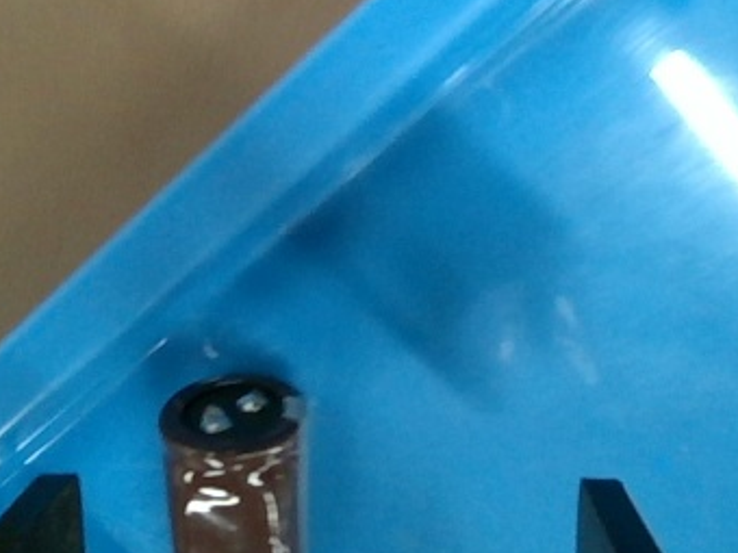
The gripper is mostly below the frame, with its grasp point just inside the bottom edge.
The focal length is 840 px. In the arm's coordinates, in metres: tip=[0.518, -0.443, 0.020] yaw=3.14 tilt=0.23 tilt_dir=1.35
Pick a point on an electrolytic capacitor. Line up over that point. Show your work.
Electrolytic capacitor: pixel (239, 530)
Where the gripper would land: (342, 449)
Offset right in the image ~ -0.017 m
Offset up in the image ~ 0.001 m
Image right, in the arm's axes = (cos(yaw), sin(yaw)) = (cos(3.14), sin(3.14)) = (-1.000, 0.002)
Image up, in the arm's axes = (-sin(yaw), cos(yaw)) = (-0.002, -1.000)
Move = offset right * image right + offset up * image up = -0.017 * (-1.000, 0.002) + 0.001 * (-0.002, -1.000) = (0.017, -0.001) m
Target = tip + move = (0.518, -0.443) + (0.017, -0.001) = (0.535, -0.444) m
Length of the move = sqrt(0.017**2 + (-0.001)**2) = 0.017 m
Lined up already (within 0.02 m)? 0.017 < 0.02, so yes
